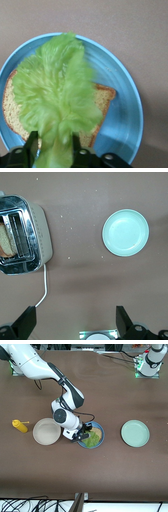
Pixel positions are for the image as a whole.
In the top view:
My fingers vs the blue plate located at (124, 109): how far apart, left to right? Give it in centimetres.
7.8 cm to the right
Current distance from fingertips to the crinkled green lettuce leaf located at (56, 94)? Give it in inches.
roughly 2.1 in
